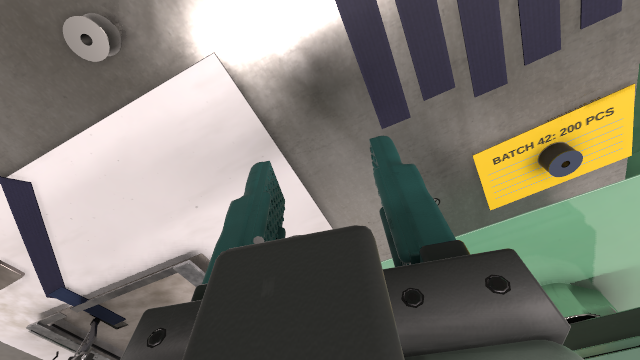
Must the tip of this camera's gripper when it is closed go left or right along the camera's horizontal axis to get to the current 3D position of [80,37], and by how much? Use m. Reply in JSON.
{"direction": "left", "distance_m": 0.156}

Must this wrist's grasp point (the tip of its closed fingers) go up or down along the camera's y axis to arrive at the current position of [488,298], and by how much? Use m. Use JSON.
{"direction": "down", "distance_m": 0.029}

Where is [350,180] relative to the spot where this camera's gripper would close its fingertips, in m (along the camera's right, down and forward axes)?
(0.027, 0.005, 0.123)

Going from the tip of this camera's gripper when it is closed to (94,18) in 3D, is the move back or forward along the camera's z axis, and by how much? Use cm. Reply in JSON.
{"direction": "forward", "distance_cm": 4.0}

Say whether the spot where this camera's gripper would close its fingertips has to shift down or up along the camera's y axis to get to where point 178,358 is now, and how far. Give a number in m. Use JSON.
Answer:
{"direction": "down", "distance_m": 0.044}

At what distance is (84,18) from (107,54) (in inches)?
0.86

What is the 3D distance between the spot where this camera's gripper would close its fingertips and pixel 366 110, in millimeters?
105

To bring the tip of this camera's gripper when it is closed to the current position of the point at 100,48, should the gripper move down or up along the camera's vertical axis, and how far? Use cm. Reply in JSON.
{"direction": "up", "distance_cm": 8.2}

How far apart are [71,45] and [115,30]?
0.092 ft

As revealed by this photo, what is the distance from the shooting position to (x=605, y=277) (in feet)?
1.25

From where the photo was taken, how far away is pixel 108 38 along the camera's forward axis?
0.20m

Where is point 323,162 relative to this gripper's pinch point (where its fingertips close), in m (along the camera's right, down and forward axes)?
(0.001, -0.011, 0.111)

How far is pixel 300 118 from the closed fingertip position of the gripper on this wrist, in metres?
0.10

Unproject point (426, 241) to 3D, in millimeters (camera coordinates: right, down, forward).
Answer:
(31, 18, 87)

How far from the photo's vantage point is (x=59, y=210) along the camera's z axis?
0.29 meters

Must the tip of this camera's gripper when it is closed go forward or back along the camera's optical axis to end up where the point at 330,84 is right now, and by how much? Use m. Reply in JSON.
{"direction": "forward", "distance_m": 0.070}

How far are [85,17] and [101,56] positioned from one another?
0.02 m

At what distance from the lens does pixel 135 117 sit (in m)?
0.23

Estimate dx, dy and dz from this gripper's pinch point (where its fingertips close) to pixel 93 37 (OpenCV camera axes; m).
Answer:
(-0.148, -0.087, 0.033)

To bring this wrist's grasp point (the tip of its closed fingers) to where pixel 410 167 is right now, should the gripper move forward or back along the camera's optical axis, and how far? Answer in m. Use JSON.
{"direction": "back", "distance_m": 0.039}
